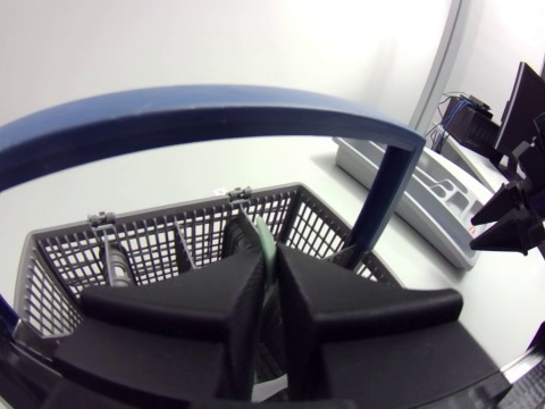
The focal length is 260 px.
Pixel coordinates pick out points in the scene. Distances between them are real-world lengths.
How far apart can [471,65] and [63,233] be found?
2377mm

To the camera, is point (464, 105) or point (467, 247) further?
point (464, 105)

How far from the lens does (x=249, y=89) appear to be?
6.3 cm

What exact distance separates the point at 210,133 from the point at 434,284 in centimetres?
37.9

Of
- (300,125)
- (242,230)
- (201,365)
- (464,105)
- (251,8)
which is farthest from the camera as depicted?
(464,105)

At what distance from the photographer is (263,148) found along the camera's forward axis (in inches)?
19.84

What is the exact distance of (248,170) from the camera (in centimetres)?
42.9

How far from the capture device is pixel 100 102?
0.043 metres

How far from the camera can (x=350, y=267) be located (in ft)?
0.587

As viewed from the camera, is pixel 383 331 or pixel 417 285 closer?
pixel 383 331

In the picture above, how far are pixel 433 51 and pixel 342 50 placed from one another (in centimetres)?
73.0

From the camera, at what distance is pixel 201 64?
48.4 centimetres

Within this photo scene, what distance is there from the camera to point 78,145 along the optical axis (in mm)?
39

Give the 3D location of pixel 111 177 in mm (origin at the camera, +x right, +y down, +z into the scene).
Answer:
(-246, -37, 338)

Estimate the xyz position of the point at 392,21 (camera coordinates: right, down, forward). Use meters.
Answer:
(0.446, -0.664, 0.692)

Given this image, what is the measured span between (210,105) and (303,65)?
2.298ft

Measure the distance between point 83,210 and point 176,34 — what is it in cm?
37.7

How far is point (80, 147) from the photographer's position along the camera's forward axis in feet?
0.128

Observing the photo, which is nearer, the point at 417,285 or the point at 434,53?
the point at 417,285

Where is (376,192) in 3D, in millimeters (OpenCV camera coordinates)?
(61, -6, 143)

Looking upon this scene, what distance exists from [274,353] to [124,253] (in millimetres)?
133

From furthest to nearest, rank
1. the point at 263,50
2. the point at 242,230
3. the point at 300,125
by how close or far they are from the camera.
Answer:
the point at 263,50
the point at 242,230
the point at 300,125

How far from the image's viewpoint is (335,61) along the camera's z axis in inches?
27.28
